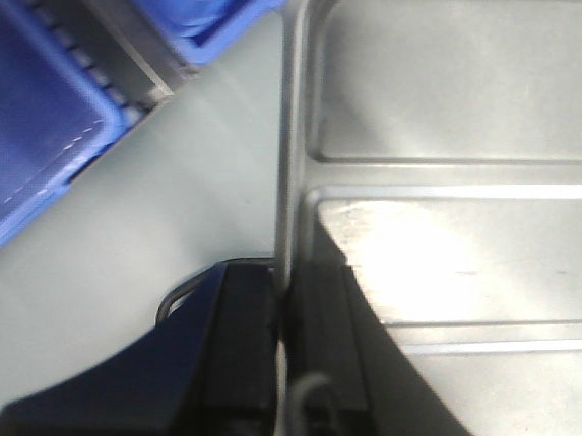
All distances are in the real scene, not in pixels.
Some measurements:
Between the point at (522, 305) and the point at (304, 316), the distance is 97 mm.
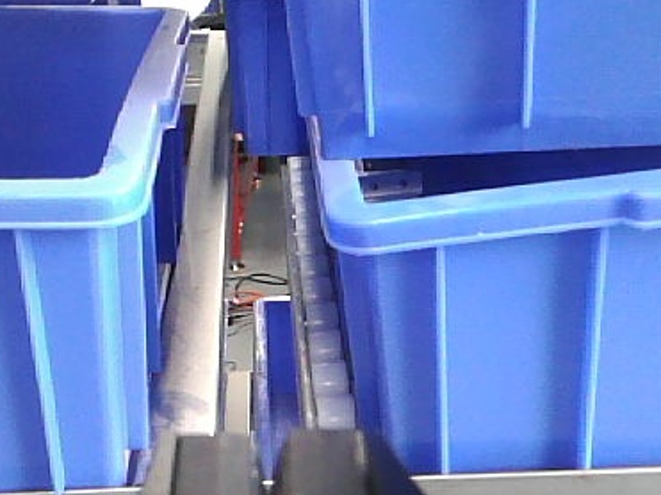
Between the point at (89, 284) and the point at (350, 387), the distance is 220 mm.
